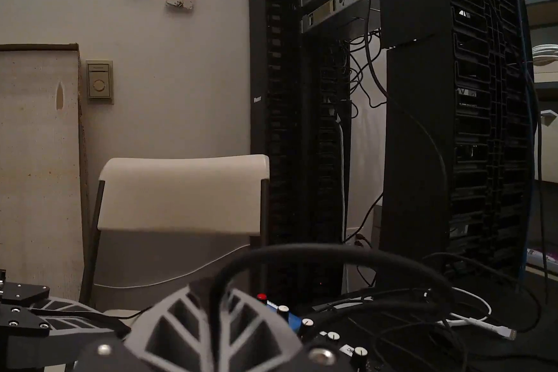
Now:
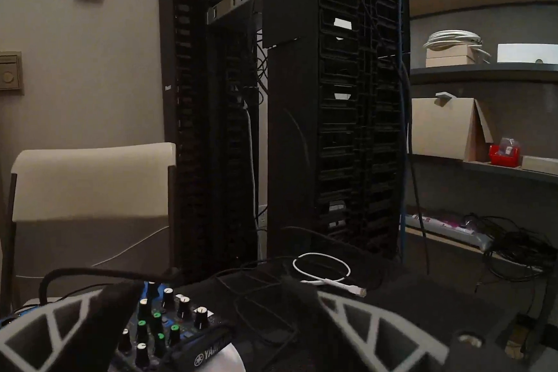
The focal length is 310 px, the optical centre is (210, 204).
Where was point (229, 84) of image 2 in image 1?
[321, 96]
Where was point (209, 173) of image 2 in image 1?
[297, 190]
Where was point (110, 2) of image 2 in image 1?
[200, 13]
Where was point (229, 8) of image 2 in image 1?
[328, 14]
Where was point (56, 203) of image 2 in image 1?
[142, 213]
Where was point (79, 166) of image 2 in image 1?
[168, 176]
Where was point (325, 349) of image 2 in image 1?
on the gripper
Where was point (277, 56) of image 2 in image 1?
[398, 59]
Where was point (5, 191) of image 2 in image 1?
[91, 197]
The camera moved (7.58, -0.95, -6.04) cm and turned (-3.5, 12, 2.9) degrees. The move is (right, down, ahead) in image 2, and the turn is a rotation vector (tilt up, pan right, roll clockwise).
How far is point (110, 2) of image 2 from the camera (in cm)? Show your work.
Match in image 1: (200, 13)
Lens distortion: too large to triangulate
Estimated depth ≈ 104.5 cm
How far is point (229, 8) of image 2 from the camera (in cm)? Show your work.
Match in image 1: (328, 14)
Lens distortion: too large to triangulate
Estimated depth ≈ 92.2 cm
